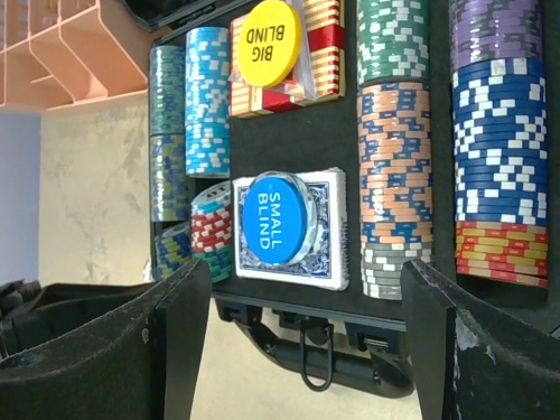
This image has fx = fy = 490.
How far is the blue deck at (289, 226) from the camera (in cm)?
29.4
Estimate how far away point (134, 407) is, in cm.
8.4
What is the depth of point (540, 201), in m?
0.20
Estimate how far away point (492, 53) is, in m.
0.20
